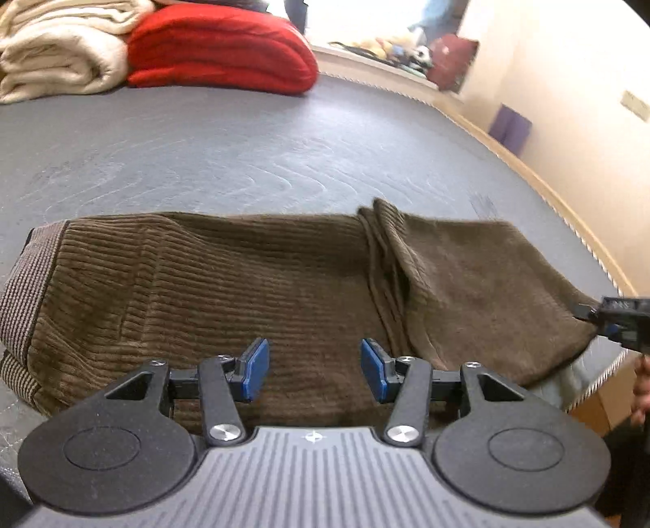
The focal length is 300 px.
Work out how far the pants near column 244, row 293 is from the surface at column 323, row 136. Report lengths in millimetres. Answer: ~474mm
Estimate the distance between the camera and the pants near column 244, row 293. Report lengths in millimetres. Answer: Roughly 232mm from the viewpoint.
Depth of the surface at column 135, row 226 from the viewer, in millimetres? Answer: 215mm, roughly.
